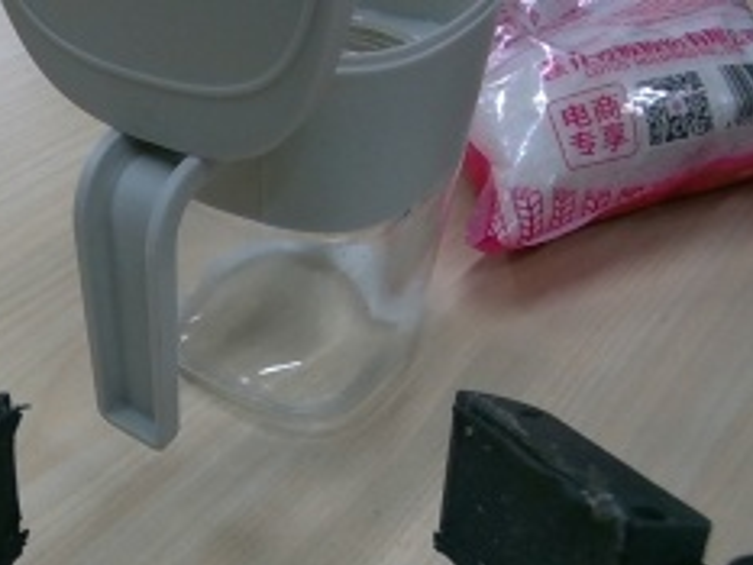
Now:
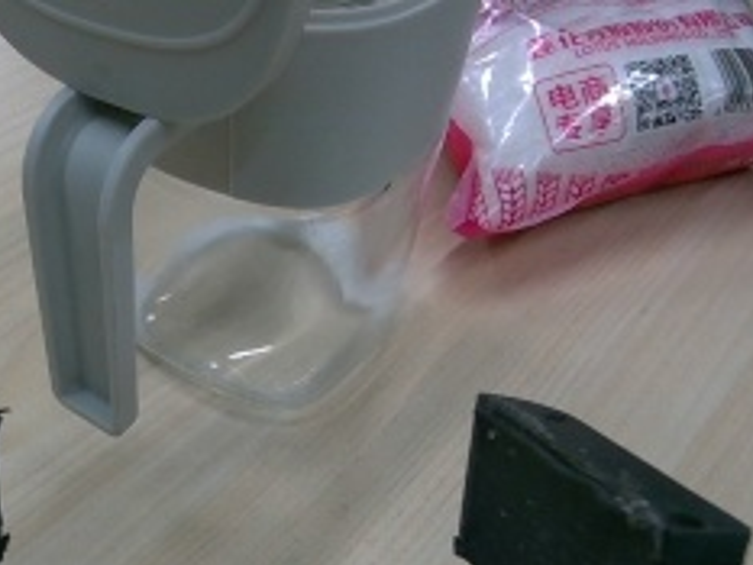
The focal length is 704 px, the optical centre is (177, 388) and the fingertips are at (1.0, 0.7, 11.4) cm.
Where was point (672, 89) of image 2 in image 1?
[682, 105]
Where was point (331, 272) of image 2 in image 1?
[357, 290]
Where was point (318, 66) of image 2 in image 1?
[347, 104]
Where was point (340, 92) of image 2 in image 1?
[366, 127]
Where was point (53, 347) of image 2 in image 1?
[99, 367]
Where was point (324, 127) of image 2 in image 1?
[352, 159]
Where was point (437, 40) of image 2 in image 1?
[455, 75]
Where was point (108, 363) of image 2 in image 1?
[152, 381]
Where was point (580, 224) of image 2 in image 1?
[598, 236]
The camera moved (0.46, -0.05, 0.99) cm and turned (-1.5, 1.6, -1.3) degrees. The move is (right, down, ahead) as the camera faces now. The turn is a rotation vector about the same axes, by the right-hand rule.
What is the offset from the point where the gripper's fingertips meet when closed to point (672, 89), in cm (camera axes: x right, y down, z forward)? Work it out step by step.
Match in image 1: (682, 105)
Lens distortion: small
With the camera's turn undone = (682, 105) rotated by (1.5, -1.6, 1.3) degrees = (664, 100)
Disparity in y = 100 − 89 = 11 px
Pixels from centre = 100 − 388 = -288 px
Depth = (focal length × move down − pixels from centre × move ahead) ÷ disparity = (704 × (-0.05) − (-288) × 0.99) ÷ 11 = (-35.2 − (-285.12)) ÷ 11 = 249.92 ÷ 11 = 22.7 cm
Right of the camera ≈ 16.1 cm
Down from the camera ≈ -9.8 cm
Offset = (right, down, depth) − fingertips = (16.1, -9.8, 22.7) − (1.0, 0.7, 11.4) = (15.1, -10.5, 11.3) cm
Between the fingers? no
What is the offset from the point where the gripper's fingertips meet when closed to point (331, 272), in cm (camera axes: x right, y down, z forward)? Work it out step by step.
Match in image 1: (357, 290)
Lens distortion: small
With the camera's turn undone = (357, 290) rotated by (1.5, -1.6, 1.3) degrees = (339, 276)
Disparity in x = 339 − 331 = 8 px, too small to triangulate
Depth by eye ≈ 23.1 cm
Right of the camera = (x − centre x) × depth ÷ focal length = (331 − 177) × 23.1 ÷ 704 = 5.1 cm
Down from the camera = (y − centre y) × depth ÷ focal length = (272 − 388) × 23.1 ÷ 704 = -3.8 cm
Offset = (right, down, depth) − fingertips = (5.1, -3.8, 23.1) − (1.0, 0.7, 11.4) = (4.1, -4.5, 11.7) cm
Between the fingers? no
